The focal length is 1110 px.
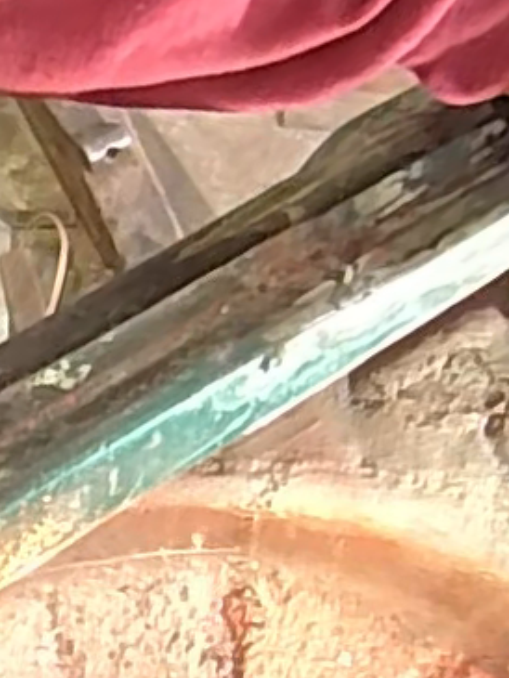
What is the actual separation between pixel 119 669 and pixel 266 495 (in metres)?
0.159

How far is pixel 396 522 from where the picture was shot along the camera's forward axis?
523 mm

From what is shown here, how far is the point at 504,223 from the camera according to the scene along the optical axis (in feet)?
0.986

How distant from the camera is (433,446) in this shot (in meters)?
0.532

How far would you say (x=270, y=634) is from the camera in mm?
611

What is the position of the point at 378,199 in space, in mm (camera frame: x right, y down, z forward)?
(31, -35, 294)

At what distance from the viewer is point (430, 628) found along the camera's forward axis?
60.5 centimetres

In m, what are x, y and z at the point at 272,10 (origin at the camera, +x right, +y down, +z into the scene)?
(0.003, -0.070, 0.253)

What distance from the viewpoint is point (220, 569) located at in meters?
0.604

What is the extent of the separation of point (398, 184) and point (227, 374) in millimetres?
70

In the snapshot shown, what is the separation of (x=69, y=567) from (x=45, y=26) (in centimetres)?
37.5

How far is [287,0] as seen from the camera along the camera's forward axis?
25.1cm

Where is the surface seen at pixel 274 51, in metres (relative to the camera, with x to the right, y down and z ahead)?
(0.004, -0.062, 0.258)

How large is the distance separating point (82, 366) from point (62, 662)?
38.2 cm

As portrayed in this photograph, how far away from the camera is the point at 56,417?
0.264 metres

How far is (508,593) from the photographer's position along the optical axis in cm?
53.9
